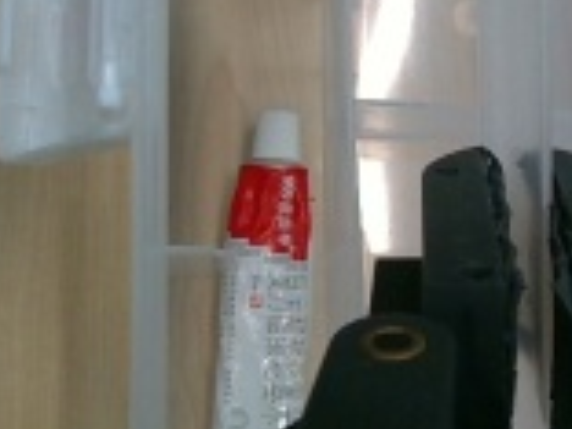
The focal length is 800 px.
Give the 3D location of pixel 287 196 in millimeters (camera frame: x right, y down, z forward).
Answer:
(1, -6, 248)

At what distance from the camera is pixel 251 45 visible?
0.901 ft

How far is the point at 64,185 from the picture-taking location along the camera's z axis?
0.26 m

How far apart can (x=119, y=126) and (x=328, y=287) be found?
10.8 centimetres

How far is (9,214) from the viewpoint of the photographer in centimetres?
25.8

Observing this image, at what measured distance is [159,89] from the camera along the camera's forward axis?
0.17 m

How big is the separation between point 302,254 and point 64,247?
72 millimetres

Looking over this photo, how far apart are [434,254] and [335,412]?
26 mm

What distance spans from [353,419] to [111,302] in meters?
0.20

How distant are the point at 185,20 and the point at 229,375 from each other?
0.381 feet

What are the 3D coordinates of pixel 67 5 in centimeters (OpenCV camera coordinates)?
(-5.1, -5.0, 20.1)

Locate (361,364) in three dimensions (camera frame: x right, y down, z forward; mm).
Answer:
(7, 13, 72)

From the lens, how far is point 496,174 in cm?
11.4

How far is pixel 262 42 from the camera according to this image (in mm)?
275

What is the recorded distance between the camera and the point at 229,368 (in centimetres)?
24.7

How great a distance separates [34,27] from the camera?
0.21 m

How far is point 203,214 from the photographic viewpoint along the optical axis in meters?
0.26
